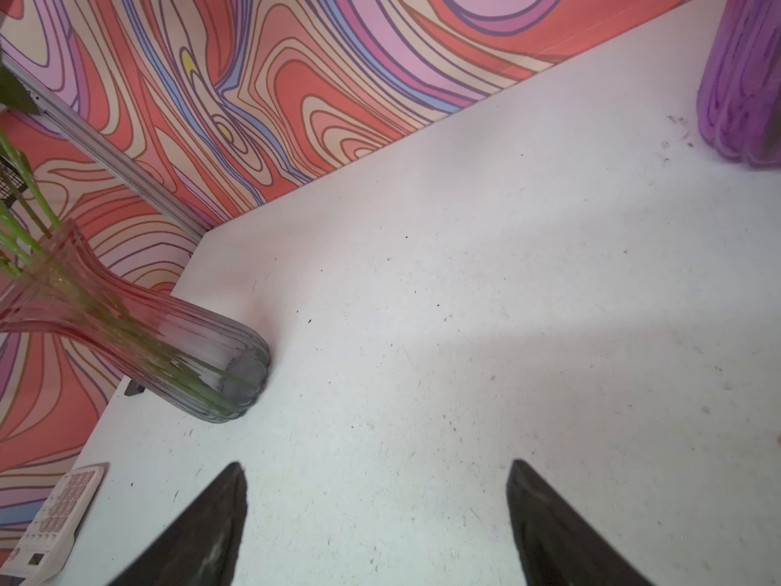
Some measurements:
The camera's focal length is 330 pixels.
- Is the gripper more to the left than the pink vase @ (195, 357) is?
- no
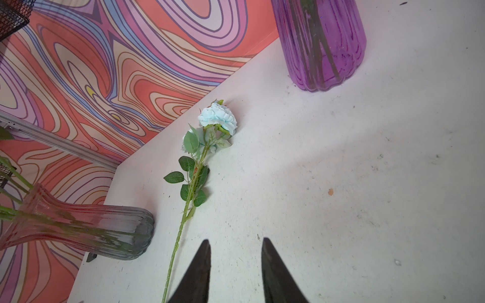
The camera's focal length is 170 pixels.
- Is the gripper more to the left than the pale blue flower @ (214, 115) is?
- no
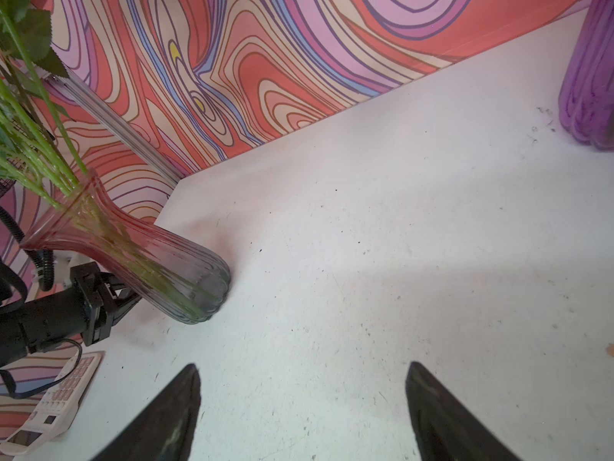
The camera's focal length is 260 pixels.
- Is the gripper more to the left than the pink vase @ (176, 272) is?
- no
